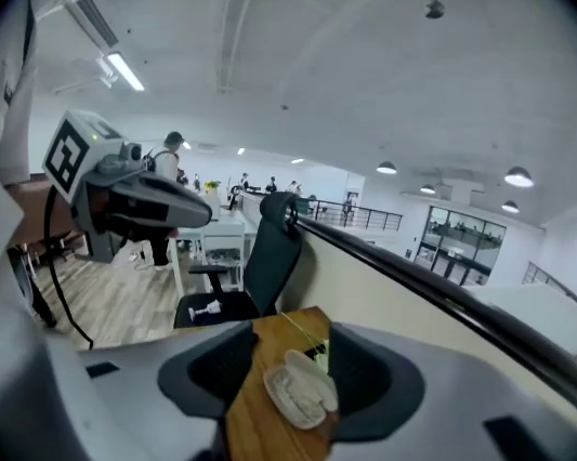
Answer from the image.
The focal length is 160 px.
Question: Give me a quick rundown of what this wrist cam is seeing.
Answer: The camera looks past dark gripper fingers at a wooden surface with a pale, open clamshell-like object on it. Behind that are a dark office chair, white desks and several people in a bright open office. A railing runs along the right side, with pendant lamps and large windows beyond it.

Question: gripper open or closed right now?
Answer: Open

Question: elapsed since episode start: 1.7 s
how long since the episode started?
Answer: It's been 1.7 s since the episode started.

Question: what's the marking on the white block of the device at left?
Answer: Black and white square fiducial-style tag

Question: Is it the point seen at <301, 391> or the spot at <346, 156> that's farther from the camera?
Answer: The spot at <346, 156>, by depth.

